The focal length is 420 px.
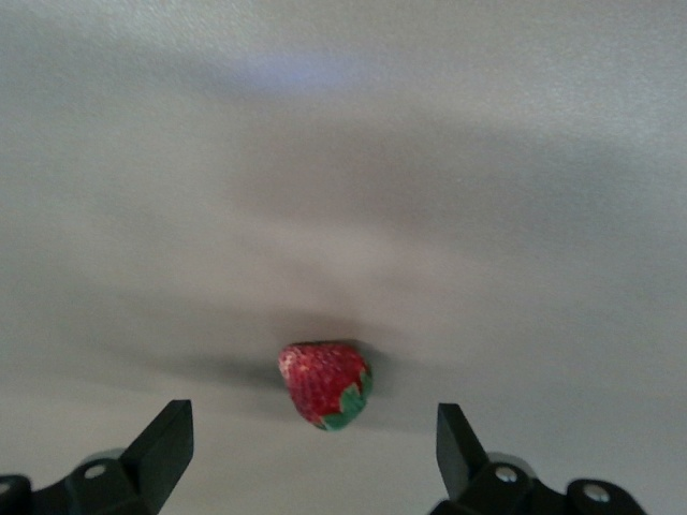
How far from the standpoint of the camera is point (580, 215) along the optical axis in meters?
0.147

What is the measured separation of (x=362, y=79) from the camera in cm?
13.1

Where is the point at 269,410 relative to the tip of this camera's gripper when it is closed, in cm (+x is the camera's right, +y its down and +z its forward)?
(-2.2, 0.6, 1.6)

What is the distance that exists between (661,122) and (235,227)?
14.8 centimetres

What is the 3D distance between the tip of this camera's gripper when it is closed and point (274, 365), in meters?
0.026

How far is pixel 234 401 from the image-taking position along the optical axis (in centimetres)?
17.8

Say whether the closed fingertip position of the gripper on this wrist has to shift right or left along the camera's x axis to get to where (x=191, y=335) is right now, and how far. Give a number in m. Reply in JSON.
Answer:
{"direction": "left", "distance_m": 0.051}

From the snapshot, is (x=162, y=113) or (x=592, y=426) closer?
(x=162, y=113)

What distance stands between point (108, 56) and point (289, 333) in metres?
0.112

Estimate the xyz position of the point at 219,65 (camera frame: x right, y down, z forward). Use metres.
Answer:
(-0.040, -0.060, 0.129)

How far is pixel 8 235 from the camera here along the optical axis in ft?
0.492

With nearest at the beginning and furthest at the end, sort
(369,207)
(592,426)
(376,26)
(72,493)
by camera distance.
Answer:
(72,493), (376,26), (369,207), (592,426)

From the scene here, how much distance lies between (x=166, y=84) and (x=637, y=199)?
0.164 m

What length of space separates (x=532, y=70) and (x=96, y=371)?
0.656 ft

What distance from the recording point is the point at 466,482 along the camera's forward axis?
11.2 cm

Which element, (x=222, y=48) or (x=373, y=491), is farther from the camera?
(x=373, y=491)

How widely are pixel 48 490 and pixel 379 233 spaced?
0.119 meters

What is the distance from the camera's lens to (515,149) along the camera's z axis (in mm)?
139

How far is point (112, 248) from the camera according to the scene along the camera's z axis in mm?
152

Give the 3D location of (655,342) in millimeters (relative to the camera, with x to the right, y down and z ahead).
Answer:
(126, 34, 168)

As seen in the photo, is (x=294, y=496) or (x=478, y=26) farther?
(x=294, y=496)

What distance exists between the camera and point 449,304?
0.160 meters

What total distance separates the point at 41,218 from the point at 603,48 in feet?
0.646

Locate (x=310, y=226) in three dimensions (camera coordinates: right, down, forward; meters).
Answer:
(-0.013, -0.012, 0.149)

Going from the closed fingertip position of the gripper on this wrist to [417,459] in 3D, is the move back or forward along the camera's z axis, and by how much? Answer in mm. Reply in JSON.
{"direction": "forward", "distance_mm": 27}

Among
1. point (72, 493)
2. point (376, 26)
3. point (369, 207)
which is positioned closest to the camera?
point (72, 493)

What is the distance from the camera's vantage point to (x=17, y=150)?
139 millimetres
